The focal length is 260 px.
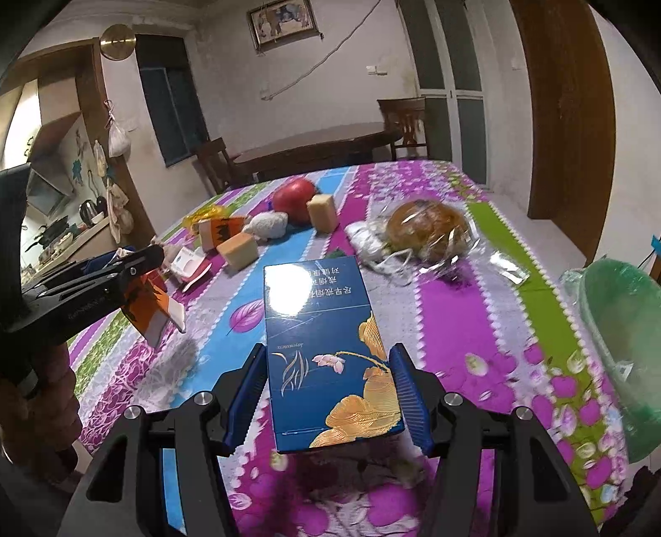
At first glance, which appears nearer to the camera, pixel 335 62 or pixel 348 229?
pixel 348 229

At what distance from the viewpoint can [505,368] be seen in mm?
140

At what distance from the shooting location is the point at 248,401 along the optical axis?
82 mm

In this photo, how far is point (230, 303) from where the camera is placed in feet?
0.889

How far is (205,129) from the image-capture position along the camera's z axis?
2.182 meters

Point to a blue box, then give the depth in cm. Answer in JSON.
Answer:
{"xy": [325, 353], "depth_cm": 11.3}

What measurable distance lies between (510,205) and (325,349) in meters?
2.533

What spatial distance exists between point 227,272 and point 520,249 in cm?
37.3

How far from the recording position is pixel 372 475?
0.108m

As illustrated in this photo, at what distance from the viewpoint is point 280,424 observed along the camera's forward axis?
90mm

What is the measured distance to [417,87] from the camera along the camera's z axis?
5.906 feet

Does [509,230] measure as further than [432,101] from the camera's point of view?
No

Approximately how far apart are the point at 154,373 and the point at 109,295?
0.141 meters

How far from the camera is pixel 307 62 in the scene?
5.929 feet

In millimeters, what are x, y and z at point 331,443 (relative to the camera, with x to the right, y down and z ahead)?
(0, 69, 85)

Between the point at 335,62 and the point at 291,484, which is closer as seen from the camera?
the point at 291,484

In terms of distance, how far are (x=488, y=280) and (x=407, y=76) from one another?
2.379m

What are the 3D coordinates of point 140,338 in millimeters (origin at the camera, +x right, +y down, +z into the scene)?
(-239, 84, 249)
